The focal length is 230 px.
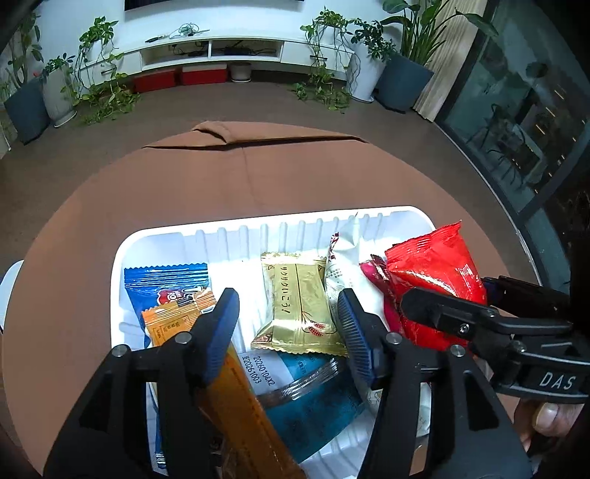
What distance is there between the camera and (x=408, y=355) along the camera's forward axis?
65 mm

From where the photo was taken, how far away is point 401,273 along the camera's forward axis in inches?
4.93

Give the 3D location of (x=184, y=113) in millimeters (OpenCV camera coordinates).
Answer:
(-583, -687, 1042)

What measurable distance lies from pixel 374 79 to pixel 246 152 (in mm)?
1711

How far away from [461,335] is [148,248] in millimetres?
207

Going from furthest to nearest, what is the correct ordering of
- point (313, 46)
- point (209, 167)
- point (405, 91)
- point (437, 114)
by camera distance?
point (437, 114)
point (405, 91)
point (313, 46)
point (209, 167)

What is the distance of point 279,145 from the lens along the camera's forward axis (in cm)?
27.7

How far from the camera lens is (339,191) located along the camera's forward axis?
0.826 ft

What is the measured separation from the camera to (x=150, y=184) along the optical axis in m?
0.211

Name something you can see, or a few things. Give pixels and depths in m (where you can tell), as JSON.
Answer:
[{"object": "brown cloth", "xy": [258, 177], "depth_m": 0.241}, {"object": "red bag", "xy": [435, 273], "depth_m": 0.120}, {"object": "white tray", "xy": [236, 236], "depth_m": 0.165}, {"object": "white low shelf", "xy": [221, 52], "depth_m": 1.123}, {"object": "gold packet", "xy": [299, 302]}, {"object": "orange packet", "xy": [177, 317]}]

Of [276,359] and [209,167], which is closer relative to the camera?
[276,359]

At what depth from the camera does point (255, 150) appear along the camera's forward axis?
263 millimetres

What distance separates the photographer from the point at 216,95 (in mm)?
1190

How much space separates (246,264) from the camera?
18.1 centimetres

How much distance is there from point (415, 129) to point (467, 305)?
1932 millimetres

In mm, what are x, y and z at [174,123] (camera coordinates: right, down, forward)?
(-599, -592, 984)

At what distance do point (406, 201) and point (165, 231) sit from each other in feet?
0.902

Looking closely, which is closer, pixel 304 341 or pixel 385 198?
pixel 304 341
